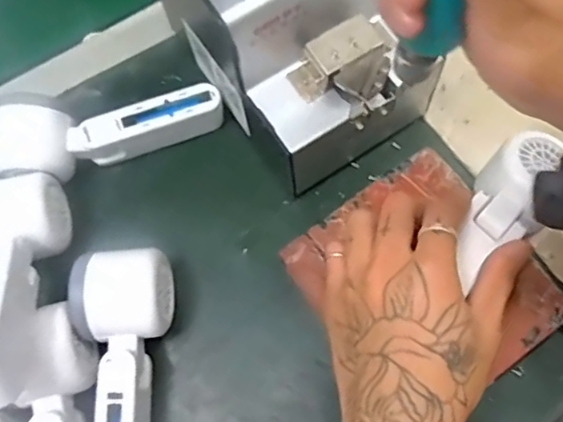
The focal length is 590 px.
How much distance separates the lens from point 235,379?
15.63 inches

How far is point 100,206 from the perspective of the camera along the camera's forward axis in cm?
44.5

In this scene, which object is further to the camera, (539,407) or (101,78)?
(101,78)

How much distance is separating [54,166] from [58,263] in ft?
0.22

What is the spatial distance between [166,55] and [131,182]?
0.11m

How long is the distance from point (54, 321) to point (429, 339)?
0.755 ft

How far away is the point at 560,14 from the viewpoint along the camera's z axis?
22.7 cm

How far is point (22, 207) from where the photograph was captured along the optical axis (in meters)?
0.40

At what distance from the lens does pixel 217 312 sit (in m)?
0.41

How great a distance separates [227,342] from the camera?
0.40m

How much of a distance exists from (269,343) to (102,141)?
0.18 meters

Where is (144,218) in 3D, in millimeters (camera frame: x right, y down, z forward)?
(-99, 5, 436)

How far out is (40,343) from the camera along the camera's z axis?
0.36m

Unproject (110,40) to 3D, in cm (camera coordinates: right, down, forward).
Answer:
(-14.1, -14.2, 49.6)

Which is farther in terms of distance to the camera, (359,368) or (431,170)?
(431,170)

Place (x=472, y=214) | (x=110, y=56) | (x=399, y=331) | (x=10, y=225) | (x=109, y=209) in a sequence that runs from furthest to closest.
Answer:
1. (x=110, y=56)
2. (x=109, y=209)
3. (x=10, y=225)
4. (x=472, y=214)
5. (x=399, y=331)

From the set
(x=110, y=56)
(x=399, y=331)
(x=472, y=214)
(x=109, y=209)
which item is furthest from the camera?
(x=110, y=56)

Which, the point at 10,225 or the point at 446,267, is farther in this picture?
the point at 10,225

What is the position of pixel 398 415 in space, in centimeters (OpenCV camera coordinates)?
(5.8, 10.1, 28.6)

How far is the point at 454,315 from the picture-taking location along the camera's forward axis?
0.29 m

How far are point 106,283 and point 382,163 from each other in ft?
0.70

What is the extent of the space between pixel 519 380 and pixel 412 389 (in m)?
0.13

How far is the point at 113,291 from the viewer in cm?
37.6
